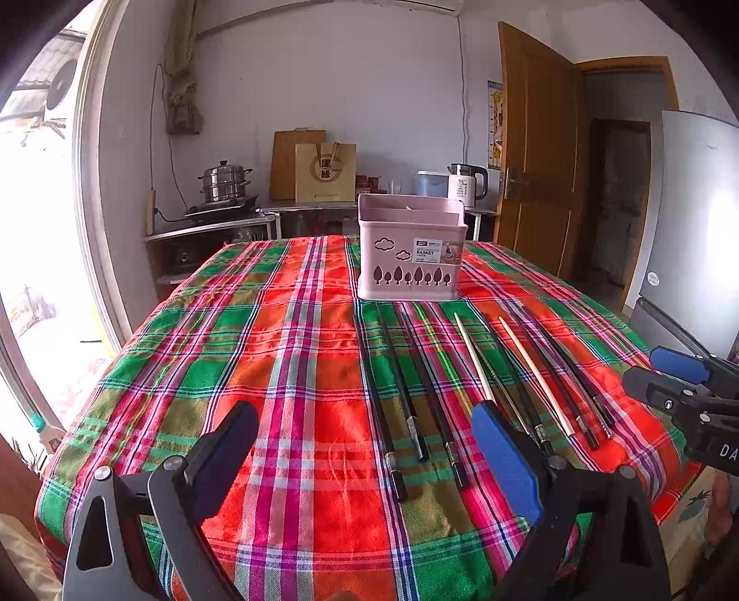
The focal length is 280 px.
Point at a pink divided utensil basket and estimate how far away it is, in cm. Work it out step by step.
Pixel: (411, 238)
Endpoints: (360, 247), (463, 247)
Span in pixels = 463 - 360 = 103 px
Physical span ~ 13.9 cm
Distance = focal length * physical span / span in pixels = 280 * 13.9 / 103 = 37.8 cm
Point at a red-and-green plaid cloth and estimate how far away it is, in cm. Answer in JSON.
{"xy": [309, 522], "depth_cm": 13.4}
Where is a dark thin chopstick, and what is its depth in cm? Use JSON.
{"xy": [460, 476], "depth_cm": 16.3}
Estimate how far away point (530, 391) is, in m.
0.233
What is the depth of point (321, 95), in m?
1.275
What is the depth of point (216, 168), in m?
1.139
